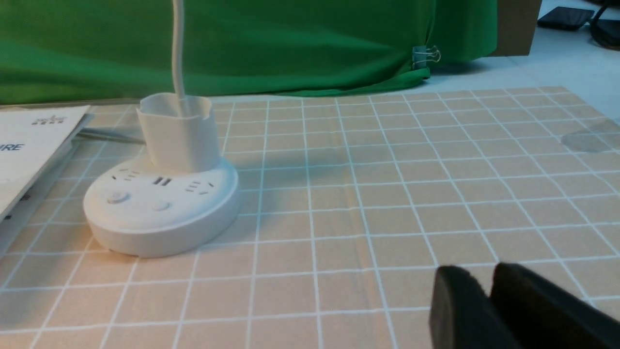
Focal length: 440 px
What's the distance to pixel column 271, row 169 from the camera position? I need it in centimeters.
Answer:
46.9 centimeters
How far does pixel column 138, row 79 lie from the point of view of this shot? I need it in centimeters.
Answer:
62.3 centimeters
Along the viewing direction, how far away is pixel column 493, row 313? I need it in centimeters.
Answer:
9.3 centimeters
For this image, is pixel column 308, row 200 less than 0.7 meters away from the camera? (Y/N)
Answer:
Y
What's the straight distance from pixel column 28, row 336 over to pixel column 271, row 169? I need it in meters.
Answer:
0.256 meters
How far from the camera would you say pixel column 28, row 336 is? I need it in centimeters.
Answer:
29.8 centimeters
